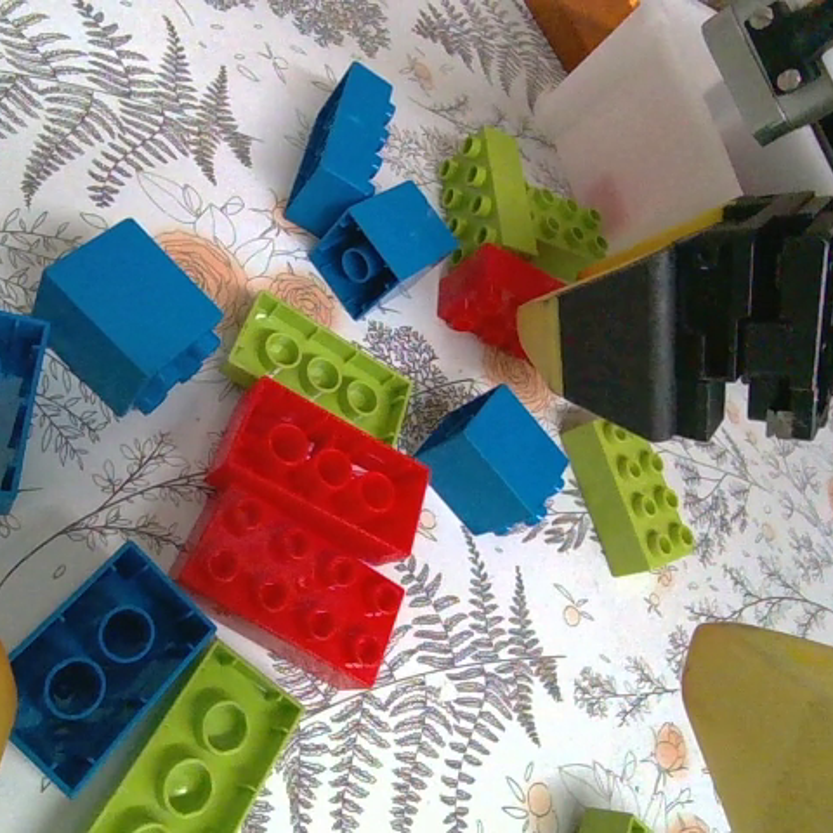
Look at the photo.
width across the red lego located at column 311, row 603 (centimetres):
3
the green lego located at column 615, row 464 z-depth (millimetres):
277
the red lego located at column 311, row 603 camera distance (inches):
7
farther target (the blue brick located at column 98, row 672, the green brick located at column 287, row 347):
green brick
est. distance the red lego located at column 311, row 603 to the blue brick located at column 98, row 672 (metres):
0.06
